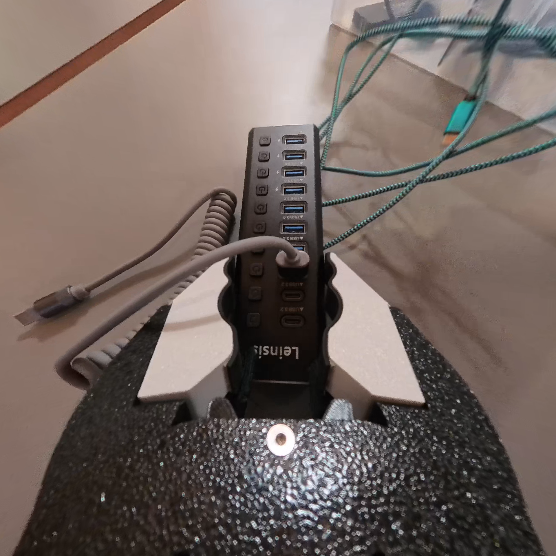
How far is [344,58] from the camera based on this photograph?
0.244m

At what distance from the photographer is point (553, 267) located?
0.572 ft

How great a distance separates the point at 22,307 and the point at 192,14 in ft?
1.099

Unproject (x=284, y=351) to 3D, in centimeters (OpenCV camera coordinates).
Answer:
(0.3, 3.7, 11.6)

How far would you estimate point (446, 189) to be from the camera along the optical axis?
0.638 feet

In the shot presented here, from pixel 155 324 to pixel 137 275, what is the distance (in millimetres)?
85

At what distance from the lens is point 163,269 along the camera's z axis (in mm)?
153

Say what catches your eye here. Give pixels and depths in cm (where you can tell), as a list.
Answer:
- long black USB hub [283,186]: 14.6 cm
- grey coiled cable [210,228]

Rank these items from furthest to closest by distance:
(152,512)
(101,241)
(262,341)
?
(101,241), (262,341), (152,512)

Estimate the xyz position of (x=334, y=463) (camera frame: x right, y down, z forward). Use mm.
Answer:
(11, 37, 46)

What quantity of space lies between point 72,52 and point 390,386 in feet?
1.211

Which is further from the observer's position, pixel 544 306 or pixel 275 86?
pixel 275 86

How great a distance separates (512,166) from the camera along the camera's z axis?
208mm

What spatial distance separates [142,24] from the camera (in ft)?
0.805

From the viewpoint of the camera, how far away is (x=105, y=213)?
0.539 feet

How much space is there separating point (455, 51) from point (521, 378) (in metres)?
0.292

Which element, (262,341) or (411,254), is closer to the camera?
(262,341)

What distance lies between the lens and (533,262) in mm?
175
